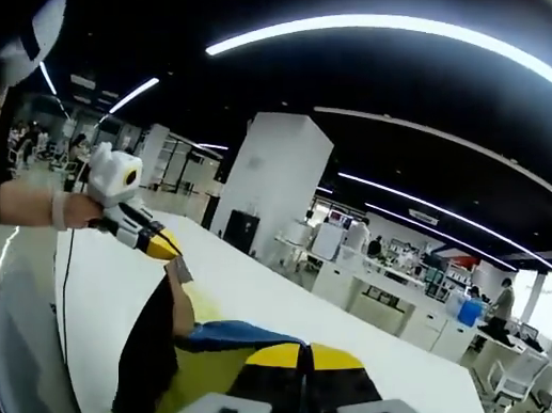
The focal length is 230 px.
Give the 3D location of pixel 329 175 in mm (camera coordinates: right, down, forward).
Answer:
(1224, -736, 5100)

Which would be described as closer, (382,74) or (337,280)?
(382,74)

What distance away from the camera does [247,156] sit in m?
3.381

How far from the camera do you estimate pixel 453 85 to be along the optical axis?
1.380 m

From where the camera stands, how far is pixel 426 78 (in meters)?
1.522

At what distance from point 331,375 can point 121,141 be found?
6556mm

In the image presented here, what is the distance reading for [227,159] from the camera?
3.691m

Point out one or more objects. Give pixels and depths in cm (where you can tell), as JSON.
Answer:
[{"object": "white table", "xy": [268, 285], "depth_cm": 108.3}, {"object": "garment", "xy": [199, 376]}]

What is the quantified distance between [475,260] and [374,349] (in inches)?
219.70

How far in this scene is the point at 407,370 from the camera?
56.7cm

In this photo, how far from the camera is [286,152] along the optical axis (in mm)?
3058

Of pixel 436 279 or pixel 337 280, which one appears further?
pixel 436 279

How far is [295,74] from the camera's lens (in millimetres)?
2430

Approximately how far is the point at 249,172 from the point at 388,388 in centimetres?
309.3

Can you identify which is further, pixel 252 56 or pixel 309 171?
pixel 309 171

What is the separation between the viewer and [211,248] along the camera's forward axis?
4.431 ft

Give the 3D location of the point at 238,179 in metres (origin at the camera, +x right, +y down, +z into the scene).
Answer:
(-0.560, -0.404, 3.327)

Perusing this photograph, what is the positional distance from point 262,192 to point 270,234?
1.904 feet
